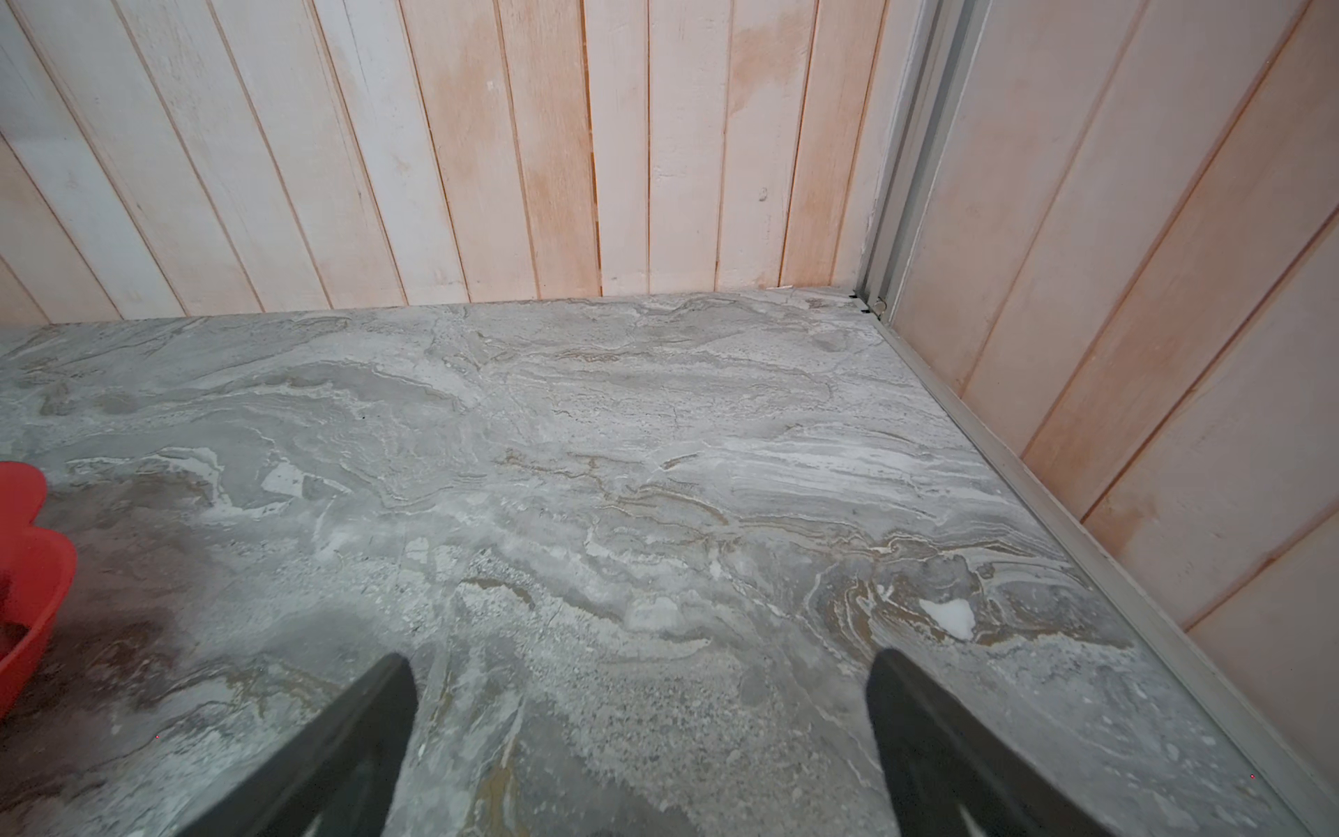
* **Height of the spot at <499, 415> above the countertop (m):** 0.000
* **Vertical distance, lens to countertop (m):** 0.196
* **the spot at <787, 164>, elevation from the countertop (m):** 0.093
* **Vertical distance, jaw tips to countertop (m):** 0.099
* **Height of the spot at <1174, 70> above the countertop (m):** 0.167
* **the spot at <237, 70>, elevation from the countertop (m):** 0.177
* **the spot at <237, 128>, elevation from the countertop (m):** 0.139
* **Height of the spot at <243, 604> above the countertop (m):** 0.000
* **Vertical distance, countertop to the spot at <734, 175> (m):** 0.087
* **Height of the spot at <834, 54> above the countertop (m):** 0.169
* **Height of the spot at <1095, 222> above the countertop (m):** 0.097
